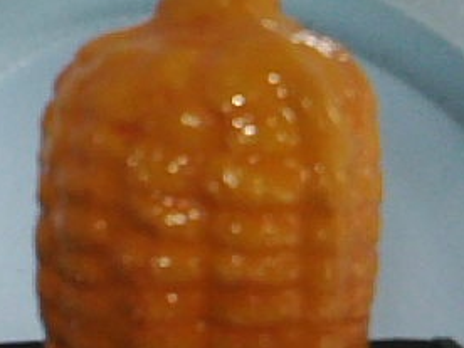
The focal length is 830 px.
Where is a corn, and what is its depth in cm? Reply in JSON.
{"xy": [210, 152], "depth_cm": 8.7}
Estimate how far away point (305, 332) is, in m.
0.092
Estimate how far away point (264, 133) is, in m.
0.088
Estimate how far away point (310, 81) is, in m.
0.090
